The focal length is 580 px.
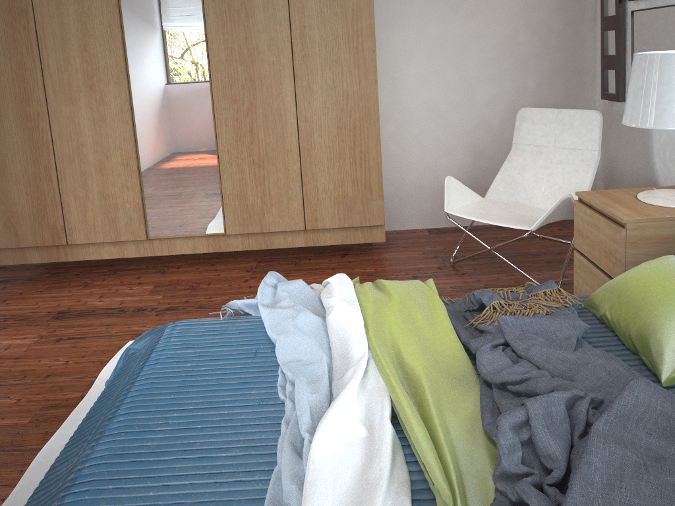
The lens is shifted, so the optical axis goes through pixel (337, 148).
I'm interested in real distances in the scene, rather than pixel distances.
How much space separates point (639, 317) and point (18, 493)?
1796 millimetres

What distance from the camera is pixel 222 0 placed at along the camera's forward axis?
9.74ft

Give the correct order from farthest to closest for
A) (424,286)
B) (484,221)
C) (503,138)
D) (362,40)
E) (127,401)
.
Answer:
(503,138), (362,40), (484,221), (424,286), (127,401)

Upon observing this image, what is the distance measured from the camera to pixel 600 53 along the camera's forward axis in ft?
11.7

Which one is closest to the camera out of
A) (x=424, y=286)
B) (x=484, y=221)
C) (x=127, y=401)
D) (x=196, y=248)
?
(x=127, y=401)

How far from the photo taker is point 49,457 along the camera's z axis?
1.75 m

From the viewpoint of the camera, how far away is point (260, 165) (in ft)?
10.2

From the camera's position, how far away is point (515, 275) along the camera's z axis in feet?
9.66

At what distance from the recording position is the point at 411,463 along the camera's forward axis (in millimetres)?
1231

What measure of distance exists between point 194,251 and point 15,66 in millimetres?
1358

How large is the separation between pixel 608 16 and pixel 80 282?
3.37 meters

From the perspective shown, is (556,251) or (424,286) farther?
(556,251)

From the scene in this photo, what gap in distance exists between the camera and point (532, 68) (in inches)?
143

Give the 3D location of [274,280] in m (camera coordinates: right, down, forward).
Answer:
(-0.22, 0.46, 2.03)

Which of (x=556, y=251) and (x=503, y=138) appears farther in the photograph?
(x=503, y=138)

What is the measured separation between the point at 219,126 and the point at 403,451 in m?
2.12

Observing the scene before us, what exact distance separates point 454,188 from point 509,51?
3.50 feet

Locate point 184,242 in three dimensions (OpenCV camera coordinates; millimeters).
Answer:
(-857, 526, 3215)

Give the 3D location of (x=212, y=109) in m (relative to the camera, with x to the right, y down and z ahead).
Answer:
(-0.67, -0.21, 3.07)

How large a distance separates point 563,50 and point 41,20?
9.89 feet

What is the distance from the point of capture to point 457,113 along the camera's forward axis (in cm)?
367

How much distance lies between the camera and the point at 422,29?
3.58 m

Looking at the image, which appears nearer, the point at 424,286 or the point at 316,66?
the point at 424,286
